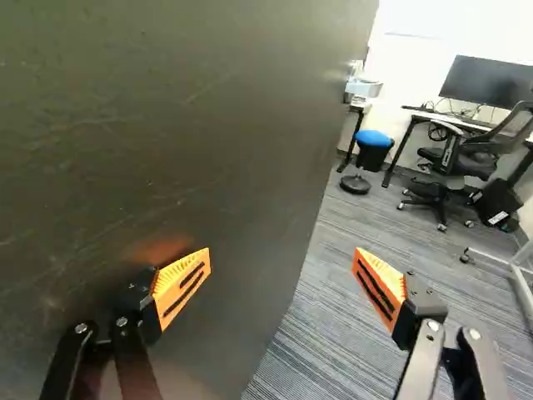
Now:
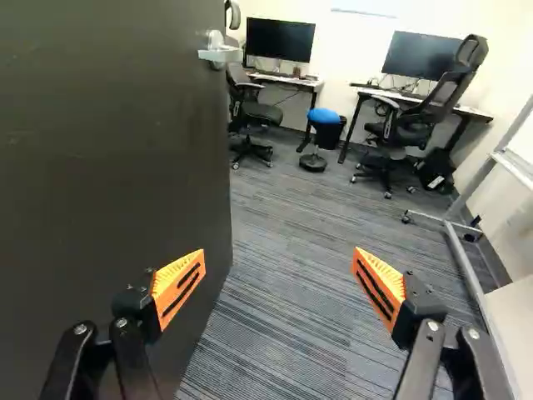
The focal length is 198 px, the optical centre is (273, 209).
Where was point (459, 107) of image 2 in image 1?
[528, 137]
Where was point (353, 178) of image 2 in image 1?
[400, 205]
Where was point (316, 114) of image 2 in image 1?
[364, 136]
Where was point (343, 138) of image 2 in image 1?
[388, 161]
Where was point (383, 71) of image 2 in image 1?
[440, 94]
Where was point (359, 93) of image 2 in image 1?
[413, 116]
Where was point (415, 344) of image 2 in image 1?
on the gripper
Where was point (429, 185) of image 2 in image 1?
[489, 220]
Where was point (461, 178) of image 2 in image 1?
[528, 218]
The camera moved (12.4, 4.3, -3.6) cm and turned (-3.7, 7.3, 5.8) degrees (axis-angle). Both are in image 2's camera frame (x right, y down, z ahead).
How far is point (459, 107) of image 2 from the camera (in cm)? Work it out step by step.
In image 1: (528, 137)
Lens distortion: too large to triangulate
Depth ≈ 187.5 cm
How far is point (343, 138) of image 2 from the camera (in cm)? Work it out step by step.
In image 1: (388, 161)
Lens distortion: small
Without the rotation = (388, 161) rotated by (3.7, -7.3, -5.8) degrees = (353, 141)
Disparity in x = 353 − 343 = 10 px
Pixels from centre = 353 − 273 = 80 px
Depth = (focal length × move right − pixels from centre × move ahead) / disparity = (198 × 12.4 − 80 × (-3.6)) / 10 = (2455.2 − (-288)) / 10 = 2743.2 / 10 = 274.3 cm
